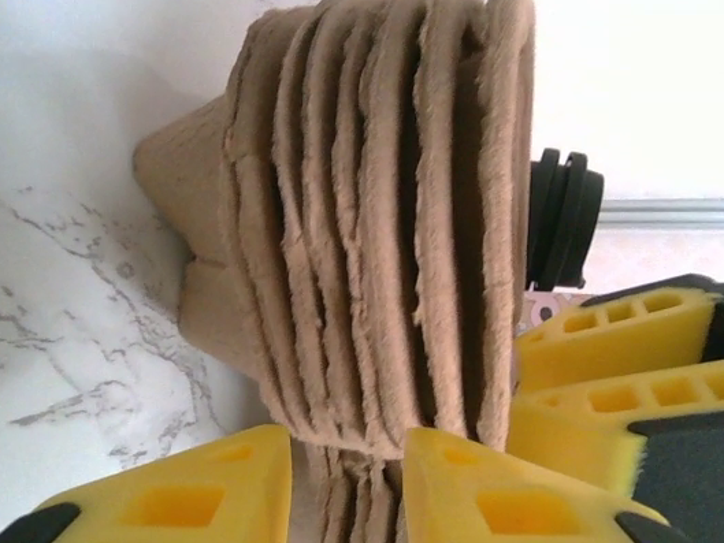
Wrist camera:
I'd like the distance from the camera to pixel 294,185. Measure in cm. Return JSON.
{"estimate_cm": 9.7}
Which of the two, pixel 508,194 or pixel 195,188, is further from the camera? Return JSON.
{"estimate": "pixel 195,188"}
Let me know the depth of pixel 74,512. Measure in cm. Return JSON.
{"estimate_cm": 6.1}
Of pixel 693,22 and pixel 190,374, which is a longer way from the camera? Return JSON.
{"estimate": "pixel 693,22"}
How far off is pixel 706,327 from whoever took this picture? Measure in cm. Return JSON.
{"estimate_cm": 15.4}
